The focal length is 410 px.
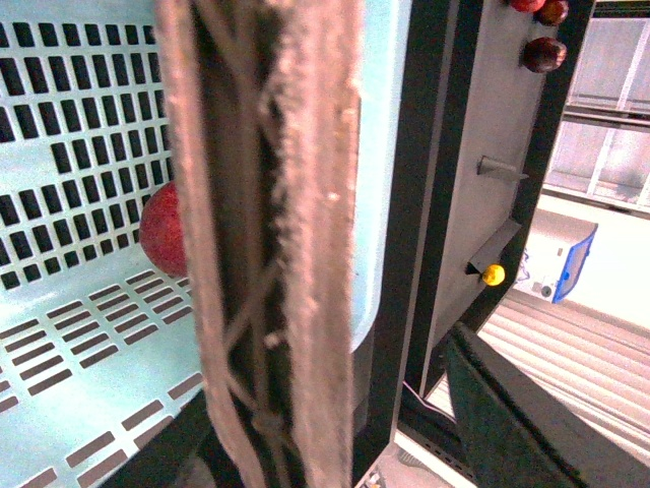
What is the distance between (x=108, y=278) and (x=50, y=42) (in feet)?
0.526

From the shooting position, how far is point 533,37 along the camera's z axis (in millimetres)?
1034

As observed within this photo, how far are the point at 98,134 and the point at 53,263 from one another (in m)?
0.094

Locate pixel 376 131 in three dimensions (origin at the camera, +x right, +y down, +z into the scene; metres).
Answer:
(0.032, -0.074, 0.254)

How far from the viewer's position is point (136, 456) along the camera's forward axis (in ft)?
0.204

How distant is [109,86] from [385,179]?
0.634 feet

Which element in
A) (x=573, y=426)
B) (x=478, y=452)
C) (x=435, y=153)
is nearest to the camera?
(x=573, y=426)

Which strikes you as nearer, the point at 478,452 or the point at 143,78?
the point at 478,452

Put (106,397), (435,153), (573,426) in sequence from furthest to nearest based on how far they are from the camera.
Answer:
(435,153) > (106,397) > (573,426)

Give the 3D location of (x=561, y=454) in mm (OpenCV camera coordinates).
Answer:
(36, 31, 61)

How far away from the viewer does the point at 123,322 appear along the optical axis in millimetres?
284

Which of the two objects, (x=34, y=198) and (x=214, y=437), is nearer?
(x=214, y=437)

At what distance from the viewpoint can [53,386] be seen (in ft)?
0.781

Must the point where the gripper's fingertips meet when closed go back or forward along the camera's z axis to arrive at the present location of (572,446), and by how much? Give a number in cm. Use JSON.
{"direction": "back", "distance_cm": 4.2}

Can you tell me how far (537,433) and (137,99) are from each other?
11.97 inches

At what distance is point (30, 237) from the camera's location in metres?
0.264

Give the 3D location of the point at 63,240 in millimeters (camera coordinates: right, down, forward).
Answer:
(-182, -6, 280)

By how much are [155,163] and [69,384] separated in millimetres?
162

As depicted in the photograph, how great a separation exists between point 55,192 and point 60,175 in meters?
0.012

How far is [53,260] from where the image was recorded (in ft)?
0.913

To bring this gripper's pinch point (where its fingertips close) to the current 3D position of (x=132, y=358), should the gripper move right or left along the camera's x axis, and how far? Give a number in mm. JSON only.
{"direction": "left", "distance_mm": 134}

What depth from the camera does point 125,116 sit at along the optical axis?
0.919 feet

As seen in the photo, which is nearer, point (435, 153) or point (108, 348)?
point (108, 348)

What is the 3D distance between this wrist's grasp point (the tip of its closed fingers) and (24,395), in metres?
0.232

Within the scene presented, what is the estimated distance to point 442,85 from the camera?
55.0 centimetres

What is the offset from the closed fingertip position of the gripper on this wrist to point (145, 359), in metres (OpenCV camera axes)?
(-0.126, 0.050, 0.162)

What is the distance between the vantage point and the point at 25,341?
26.1 centimetres
